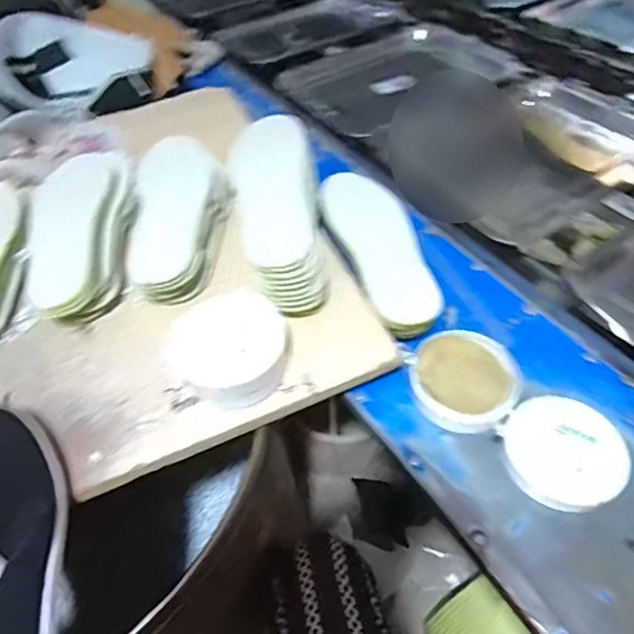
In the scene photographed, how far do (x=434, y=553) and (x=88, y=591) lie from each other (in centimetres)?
60.9

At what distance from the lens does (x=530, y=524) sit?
43.1 centimetres

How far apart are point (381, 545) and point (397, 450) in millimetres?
587

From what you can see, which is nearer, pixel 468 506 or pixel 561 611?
pixel 561 611

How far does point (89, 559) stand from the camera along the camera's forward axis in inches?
30.23

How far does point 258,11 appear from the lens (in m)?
1.218

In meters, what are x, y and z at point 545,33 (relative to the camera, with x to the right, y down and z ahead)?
(0.454, -0.562, 0.981)

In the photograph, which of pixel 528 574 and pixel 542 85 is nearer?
pixel 528 574

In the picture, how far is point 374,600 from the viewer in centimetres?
47.4

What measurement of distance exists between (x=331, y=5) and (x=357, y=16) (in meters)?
0.070

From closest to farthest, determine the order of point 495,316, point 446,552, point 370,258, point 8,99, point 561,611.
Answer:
point 561,611 < point 495,316 < point 370,258 < point 8,99 < point 446,552

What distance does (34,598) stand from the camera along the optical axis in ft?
1.165

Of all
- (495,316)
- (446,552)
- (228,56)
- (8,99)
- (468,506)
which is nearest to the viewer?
(468,506)

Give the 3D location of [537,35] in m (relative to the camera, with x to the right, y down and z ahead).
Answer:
(0.440, -0.560, 0.985)

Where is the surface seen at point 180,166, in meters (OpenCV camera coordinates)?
(-0.169, -0.185, 0.611)

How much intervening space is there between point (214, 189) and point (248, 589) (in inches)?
18.31

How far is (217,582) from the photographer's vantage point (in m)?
0.536

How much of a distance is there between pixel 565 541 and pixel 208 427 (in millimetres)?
327

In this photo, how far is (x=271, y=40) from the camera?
1.124 m

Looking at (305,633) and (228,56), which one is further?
(228,56)

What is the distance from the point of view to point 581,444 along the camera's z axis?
0.444m

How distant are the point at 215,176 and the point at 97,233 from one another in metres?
0.152

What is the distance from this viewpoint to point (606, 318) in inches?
20.80
